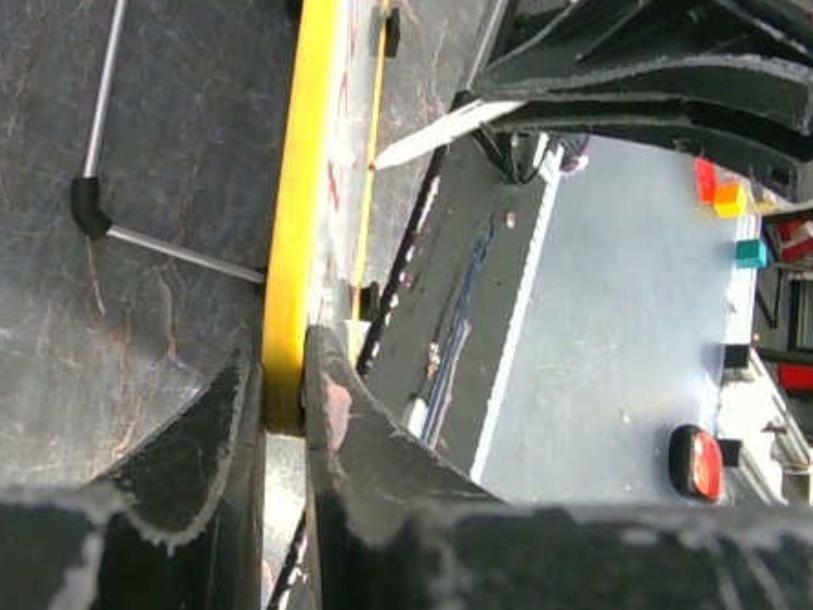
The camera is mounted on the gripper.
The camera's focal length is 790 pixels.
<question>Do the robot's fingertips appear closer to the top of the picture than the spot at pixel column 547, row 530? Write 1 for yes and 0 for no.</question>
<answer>1</answer>
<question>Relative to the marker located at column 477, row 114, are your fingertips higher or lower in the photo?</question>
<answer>lower</answer>
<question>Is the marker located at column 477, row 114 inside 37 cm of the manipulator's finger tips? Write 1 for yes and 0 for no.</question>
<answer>1</answer>
